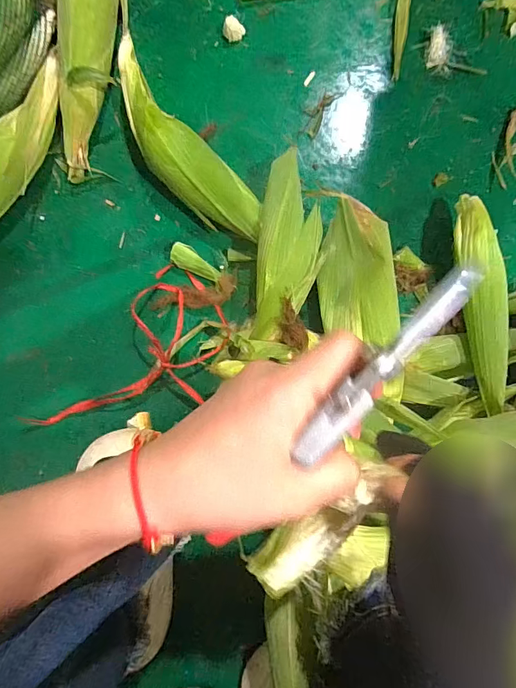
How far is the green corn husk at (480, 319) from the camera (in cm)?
45.2
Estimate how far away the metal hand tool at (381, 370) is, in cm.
18.6
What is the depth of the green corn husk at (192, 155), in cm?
49.8
